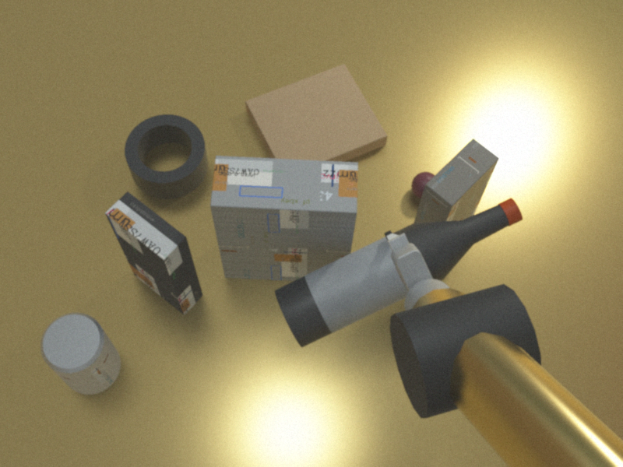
Who is nearer to the camera, pixel (439,296) or pixel (401,219)? -> pixel (439,296)
Distance of the box at (317,119) from the lens? -> roughly 118.2 centimetres
Estimate depth: pixel (22,85). -> roughly 123.0 centimetres
